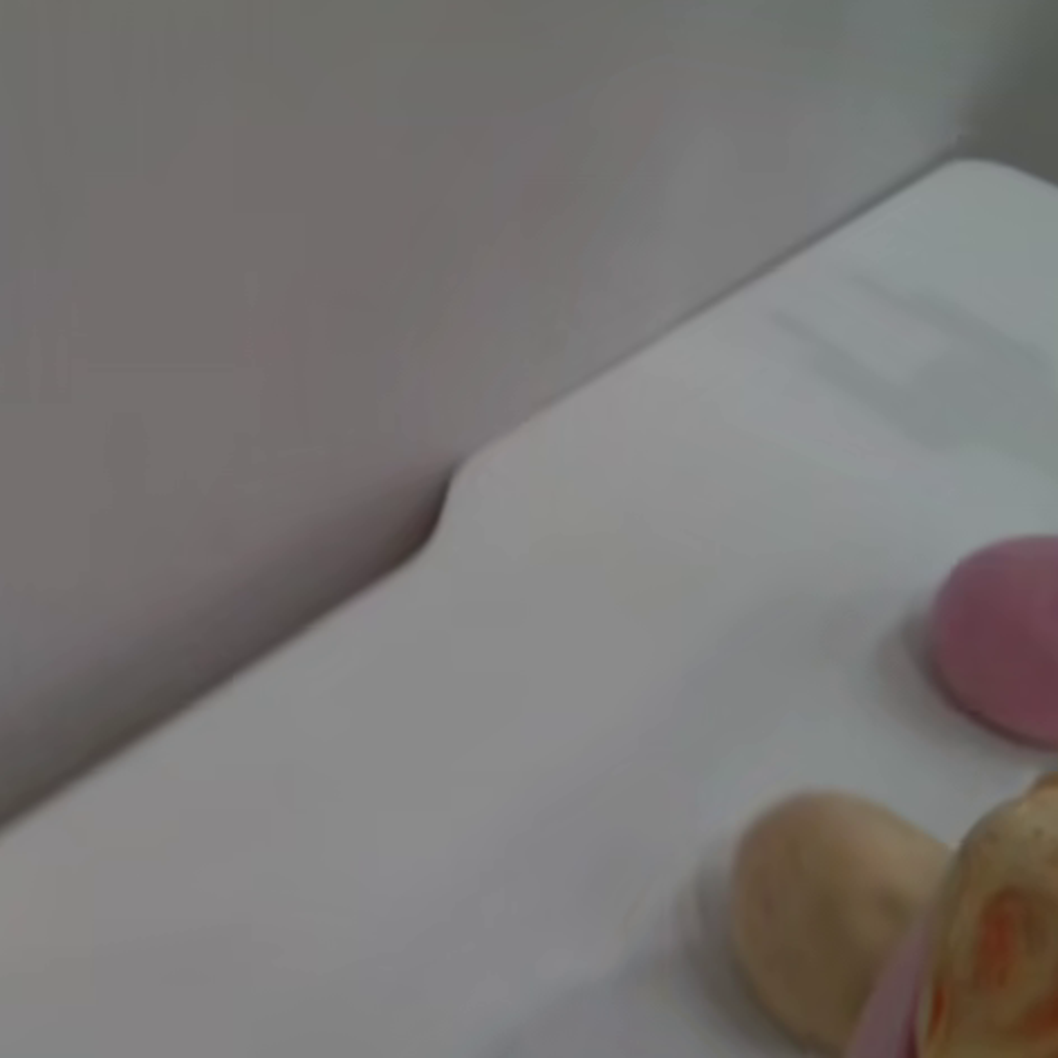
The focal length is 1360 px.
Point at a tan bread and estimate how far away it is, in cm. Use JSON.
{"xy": [837, 877], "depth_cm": 31.7}
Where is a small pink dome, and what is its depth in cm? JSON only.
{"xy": [1045, 630], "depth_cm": 39.2}
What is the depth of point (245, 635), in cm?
44.0
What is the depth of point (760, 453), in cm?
50.2
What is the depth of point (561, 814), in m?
0.37
